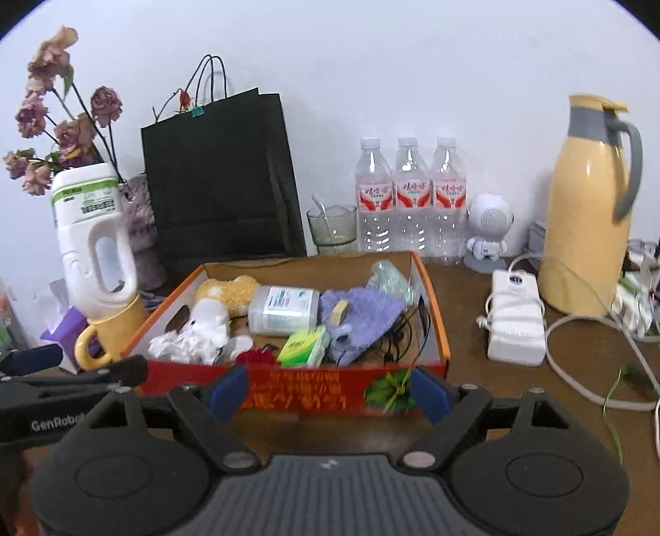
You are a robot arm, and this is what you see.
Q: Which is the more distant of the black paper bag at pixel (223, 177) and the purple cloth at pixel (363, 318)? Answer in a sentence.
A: The black paper bag is the more distant one.
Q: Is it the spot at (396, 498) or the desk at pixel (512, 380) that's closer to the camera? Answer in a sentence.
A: The spot at (396, 498) is in front.
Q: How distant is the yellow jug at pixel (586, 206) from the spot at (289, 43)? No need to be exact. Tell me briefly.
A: About 52 centimeters apart.
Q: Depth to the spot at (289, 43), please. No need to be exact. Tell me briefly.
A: 39 centimeters.
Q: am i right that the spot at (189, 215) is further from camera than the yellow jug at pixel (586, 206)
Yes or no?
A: yes
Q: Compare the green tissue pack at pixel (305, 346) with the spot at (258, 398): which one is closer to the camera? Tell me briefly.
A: Should be the spot at (258, 398).
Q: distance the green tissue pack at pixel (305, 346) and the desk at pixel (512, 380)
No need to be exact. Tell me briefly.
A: Looks like 23 centimeters.
